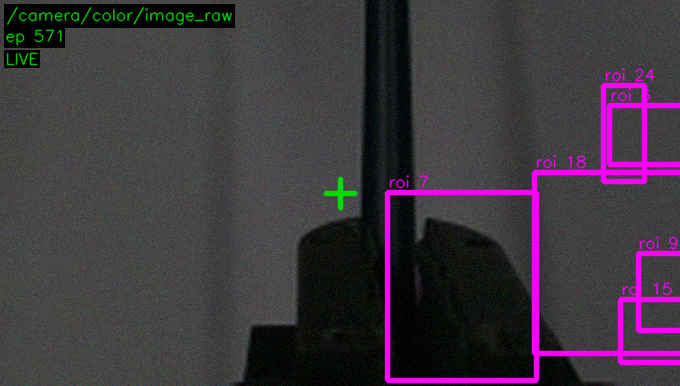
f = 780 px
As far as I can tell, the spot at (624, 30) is 23.1cm from the camera.
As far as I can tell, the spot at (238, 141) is 22.4cm from the camera.
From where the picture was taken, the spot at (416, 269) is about 9.9cm away.
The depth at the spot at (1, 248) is 21.5cm.
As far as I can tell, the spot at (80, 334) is 20.6cm from the camera.
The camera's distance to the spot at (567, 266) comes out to 20.7cm.
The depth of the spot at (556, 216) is 21.2cm.
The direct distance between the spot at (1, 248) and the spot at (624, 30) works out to 18.9cm.
